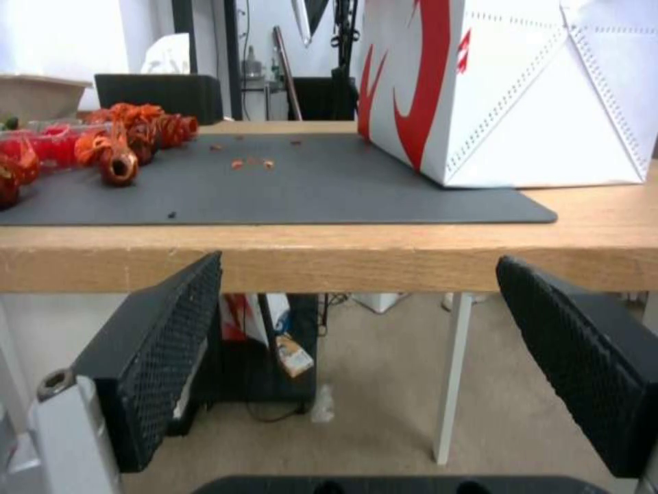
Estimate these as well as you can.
Could you work out the distance between pixel (226, 282) and pixel (103, 409)?
A. 12 centimeters
B. 19 centimeters
C. 5 centimeters
D. 8 centimeters
A.
Is distance camera to pixel (232, 197) smaller than 20 centimeters?
A. No
B. Yes
A.
the depth at pixel (140, 214)?
A. 34 centimeters
B. 23 centimeters
B.
Depth difference? pixel (397, 69) vs. pixel (226, 282).
A. 16 centimeters
B. 9 centimeters
A.
Report the depth value at pixel (282, 47).
A. 149 centimeters
B. 256 centimeters
B.
